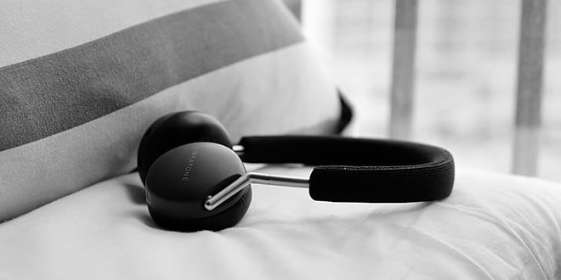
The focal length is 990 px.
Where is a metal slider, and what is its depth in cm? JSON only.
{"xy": [254, 179], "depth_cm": 62.1}
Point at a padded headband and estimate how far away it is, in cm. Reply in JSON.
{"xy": [360, 166], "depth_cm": 61.5}
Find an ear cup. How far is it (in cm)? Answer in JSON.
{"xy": [195, 187], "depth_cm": 58.8}
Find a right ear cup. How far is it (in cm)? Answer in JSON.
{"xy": [178, 136], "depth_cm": 67.5}
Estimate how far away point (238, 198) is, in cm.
60.4
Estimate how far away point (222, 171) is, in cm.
59.8
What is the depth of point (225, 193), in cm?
59.2
